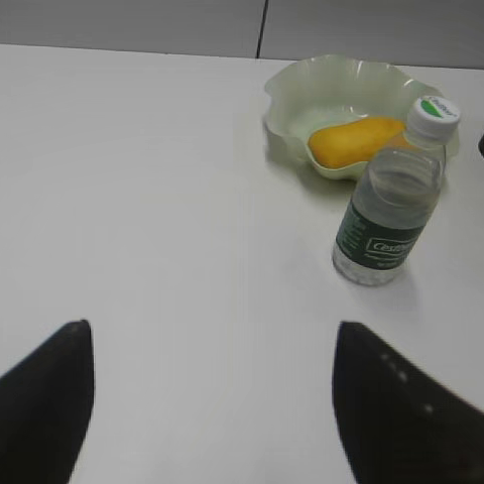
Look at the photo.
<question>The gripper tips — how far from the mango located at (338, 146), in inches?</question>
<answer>about 16.7 inches</answer>
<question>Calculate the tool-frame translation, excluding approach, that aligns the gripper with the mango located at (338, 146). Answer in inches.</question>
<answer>right 5.3 inches and down 1.4 inches</answer>
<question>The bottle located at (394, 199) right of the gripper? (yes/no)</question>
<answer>yes</answer>
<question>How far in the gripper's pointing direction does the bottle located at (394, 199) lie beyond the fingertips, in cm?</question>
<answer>about 24.9 centimetres</answer>
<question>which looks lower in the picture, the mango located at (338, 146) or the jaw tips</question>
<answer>the jaw tips</answer>
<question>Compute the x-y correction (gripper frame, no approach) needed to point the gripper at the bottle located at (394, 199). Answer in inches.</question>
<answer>right 5.5 inches and down 1.7 inches</answer>
